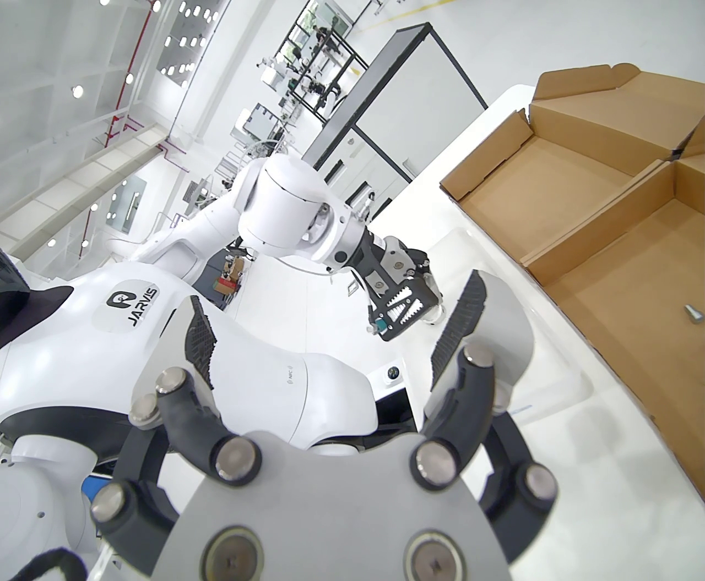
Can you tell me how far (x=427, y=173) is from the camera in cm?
80.3

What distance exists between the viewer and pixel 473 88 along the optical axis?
2.889 ft

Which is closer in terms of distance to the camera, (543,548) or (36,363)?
(543,548)

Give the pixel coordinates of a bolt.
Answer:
(692,313)

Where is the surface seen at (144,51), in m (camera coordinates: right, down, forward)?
(-3.289, -4.037, 4.304)

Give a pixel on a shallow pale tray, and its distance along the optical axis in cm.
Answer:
(550,379), 33.2 cm

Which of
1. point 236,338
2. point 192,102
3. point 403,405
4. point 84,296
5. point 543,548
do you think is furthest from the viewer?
point 192,102

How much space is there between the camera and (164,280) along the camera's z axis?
42.9 centimetres

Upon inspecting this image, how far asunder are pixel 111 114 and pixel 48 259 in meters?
2.846

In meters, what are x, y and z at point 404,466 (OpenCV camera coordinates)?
(0.015, 0.040, 0.056)

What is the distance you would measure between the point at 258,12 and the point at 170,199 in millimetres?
3888

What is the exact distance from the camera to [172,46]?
14.367 ft

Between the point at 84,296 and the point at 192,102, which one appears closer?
the point at 84,296

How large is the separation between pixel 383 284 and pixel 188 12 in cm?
636.7

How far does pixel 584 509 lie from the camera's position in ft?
0.813

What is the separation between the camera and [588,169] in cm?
40.9

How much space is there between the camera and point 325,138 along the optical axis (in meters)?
1.018

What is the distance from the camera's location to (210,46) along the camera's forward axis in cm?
427.3

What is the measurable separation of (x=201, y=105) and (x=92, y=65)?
1.670m
